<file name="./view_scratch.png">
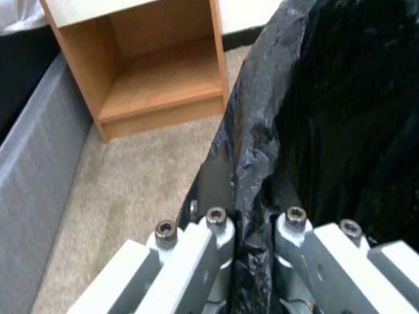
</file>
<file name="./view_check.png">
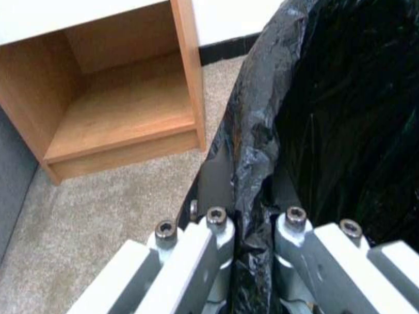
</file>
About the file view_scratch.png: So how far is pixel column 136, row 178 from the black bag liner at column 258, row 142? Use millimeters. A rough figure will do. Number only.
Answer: 597
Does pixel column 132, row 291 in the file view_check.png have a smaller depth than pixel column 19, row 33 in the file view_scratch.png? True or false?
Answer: True
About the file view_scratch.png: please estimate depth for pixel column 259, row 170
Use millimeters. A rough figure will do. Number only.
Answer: 99
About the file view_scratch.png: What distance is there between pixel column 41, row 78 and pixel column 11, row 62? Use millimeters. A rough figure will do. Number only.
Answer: 93
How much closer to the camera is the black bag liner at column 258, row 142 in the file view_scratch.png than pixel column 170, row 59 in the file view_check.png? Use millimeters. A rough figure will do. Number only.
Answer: 667
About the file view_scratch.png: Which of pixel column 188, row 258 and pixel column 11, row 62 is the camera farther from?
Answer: pixel column 11, row 62
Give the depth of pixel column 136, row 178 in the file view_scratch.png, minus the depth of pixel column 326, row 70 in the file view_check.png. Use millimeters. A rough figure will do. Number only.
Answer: 495
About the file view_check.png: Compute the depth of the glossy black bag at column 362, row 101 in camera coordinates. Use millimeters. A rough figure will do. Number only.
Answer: 189
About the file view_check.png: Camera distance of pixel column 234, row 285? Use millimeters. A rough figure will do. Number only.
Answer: 91
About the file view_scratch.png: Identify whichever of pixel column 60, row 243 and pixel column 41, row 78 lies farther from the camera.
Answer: pixel column 41, row 78
